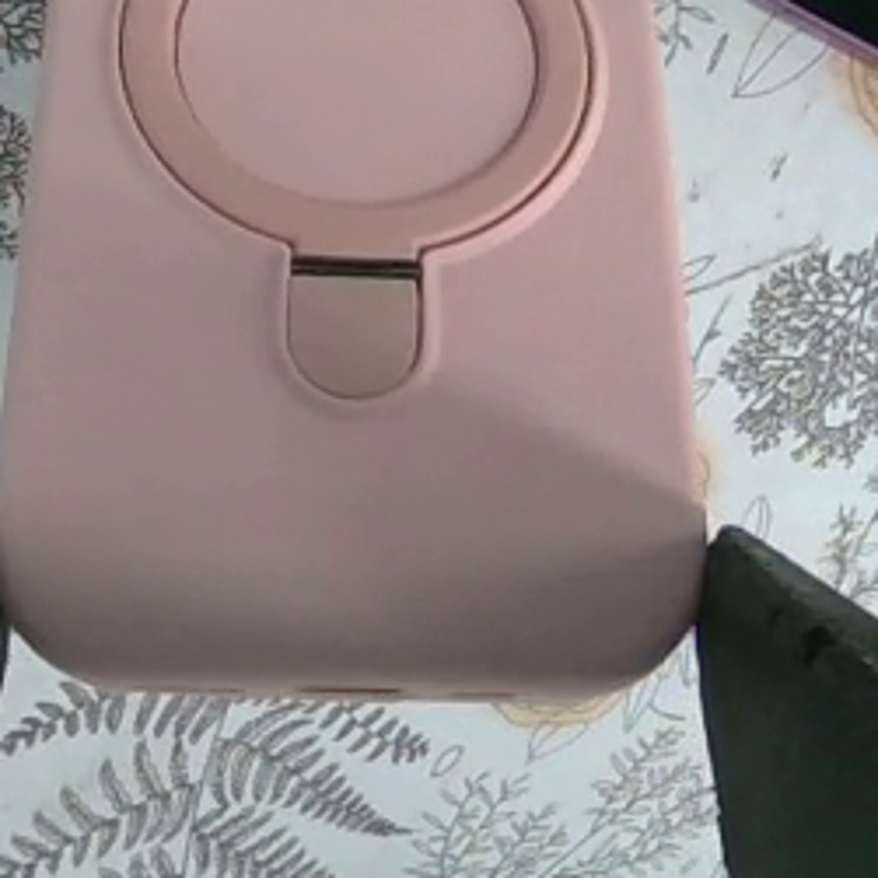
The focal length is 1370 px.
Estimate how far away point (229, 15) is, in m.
0.159
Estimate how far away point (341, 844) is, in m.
0.305
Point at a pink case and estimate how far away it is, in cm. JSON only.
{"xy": [344, 432], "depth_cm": 14.3}
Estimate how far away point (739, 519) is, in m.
0.302
